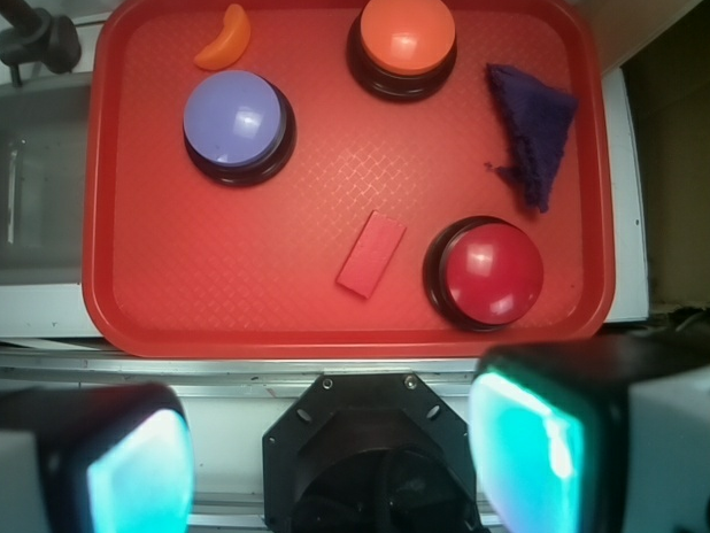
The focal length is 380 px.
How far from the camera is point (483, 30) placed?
0.30 m

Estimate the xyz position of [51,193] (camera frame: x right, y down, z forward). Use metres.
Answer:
(-0.245, -0.059, 0.281)

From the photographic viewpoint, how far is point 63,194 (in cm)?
28.1

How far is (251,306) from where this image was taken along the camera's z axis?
0.28 m

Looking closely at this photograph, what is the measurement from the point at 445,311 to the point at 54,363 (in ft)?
1.00

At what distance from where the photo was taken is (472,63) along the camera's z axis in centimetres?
30.1

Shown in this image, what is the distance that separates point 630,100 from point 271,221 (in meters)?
0.32

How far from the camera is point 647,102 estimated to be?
307 mm

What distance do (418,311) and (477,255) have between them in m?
0.06

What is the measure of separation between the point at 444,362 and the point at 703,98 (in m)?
0.28

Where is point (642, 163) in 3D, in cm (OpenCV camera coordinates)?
(24.2, -8.6, 31.0)

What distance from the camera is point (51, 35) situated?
10.15 inches

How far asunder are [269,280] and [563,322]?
227 millimetres

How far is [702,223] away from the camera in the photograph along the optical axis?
10.78 inches

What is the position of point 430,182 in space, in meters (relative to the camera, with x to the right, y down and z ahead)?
(0.058, -0.065, 0.293)

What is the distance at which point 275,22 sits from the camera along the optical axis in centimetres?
29.5

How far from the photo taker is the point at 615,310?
0.989ft

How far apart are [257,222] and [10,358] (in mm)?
231
